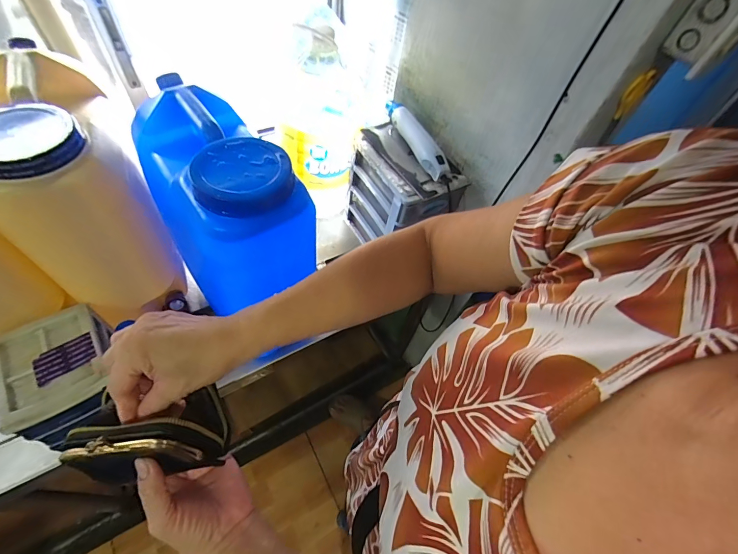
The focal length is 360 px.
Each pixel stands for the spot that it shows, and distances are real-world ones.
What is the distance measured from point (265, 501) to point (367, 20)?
4.689 ft

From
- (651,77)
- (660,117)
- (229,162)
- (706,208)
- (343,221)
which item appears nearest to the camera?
(706,208)

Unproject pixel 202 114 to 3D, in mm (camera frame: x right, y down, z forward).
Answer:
(-224, -218, 481)

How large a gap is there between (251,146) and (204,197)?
0.097 m

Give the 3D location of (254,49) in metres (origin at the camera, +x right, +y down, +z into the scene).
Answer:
(-0.419, -0.830, 1.306)

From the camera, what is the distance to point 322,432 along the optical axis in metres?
1.291

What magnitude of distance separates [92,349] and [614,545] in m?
0.681

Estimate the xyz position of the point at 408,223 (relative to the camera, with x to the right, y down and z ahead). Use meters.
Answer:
(0.079, -0.108, 0.719)

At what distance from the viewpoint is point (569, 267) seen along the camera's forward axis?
21.8 cm

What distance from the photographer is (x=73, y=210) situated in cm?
46.8

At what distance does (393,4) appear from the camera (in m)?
0.799

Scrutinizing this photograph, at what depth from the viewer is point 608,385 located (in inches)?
6.53

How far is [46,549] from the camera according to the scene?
1.073 meters

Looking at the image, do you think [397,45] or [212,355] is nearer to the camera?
[212,355]

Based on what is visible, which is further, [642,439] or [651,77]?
[651,77]

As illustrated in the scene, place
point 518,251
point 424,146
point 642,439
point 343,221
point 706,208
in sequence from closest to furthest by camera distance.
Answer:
point 642,439, point 706,208, point 518,251, point 424,146, point 343,221

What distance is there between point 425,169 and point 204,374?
580mm

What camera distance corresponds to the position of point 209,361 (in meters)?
0.286

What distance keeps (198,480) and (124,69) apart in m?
0.935

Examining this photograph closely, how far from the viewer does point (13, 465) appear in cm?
60.8

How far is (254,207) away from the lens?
41.9 cm

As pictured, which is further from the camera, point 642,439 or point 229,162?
point 229,162

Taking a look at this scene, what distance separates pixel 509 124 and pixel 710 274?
53.4 cm
